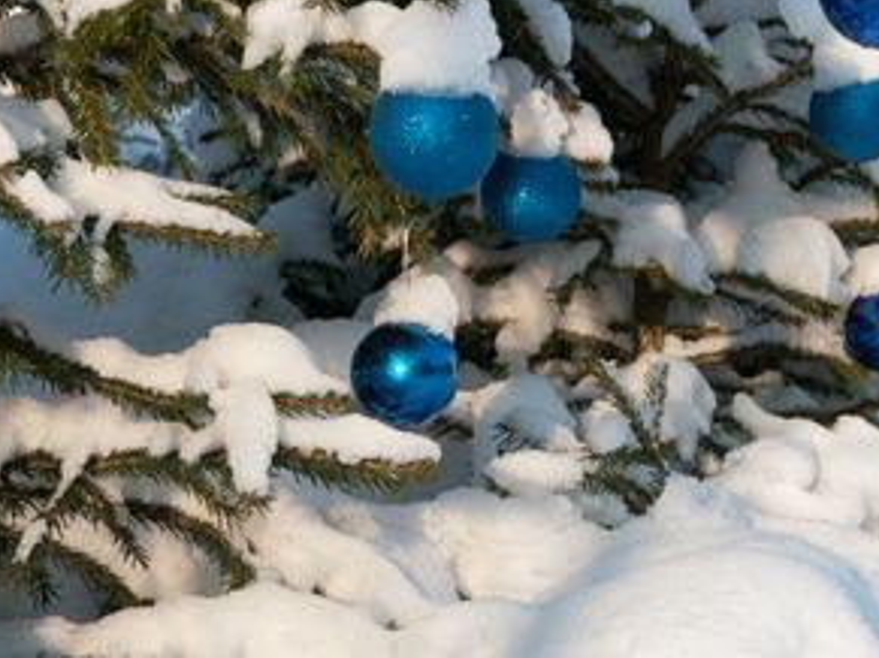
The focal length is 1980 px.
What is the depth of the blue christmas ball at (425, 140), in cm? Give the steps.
Edges: (367, 144), (499, 144)
Physical size ≈ 13.6 cm
Size in pixels = 499 - 367 = 132 px
Distance from the camera = focal length * physical size / size in pixels = 1980 * 13.6 / 132 = 204.0 cm
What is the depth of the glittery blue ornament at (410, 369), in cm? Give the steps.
Edges: (350, 375), (457, 375)
Physical size ≈ 12.8 cm
Size in pixels = 457 - 350 = 107 px
Distance from the camera = focal length * physical size / size in pixels = 1980 * 12.8 / 107 = 236.9 cm
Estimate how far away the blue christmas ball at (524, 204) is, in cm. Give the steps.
Edges: (479, 198), (581, 198)
Physical size ≈ 12.6 cm
Size in pixels = 581 - 479 = 102 px
Distance from the camera = focal length * physical size / size in pixels = 1980 * 12.6 / 102 = 244.6 cm
